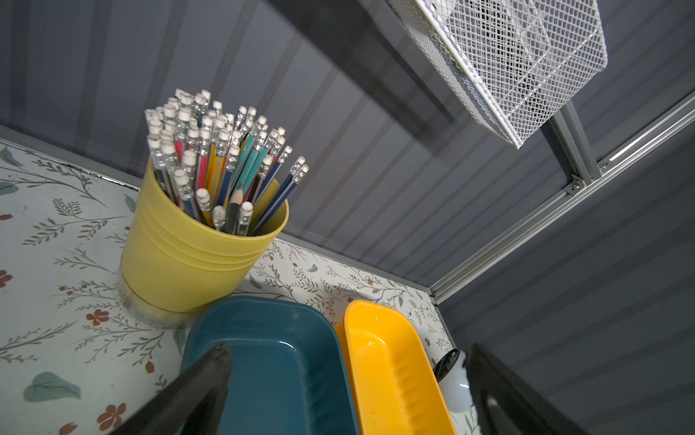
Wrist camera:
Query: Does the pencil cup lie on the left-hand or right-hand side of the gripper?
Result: Left.
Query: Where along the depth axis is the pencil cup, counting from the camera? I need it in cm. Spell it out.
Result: Nineteen centimetres.
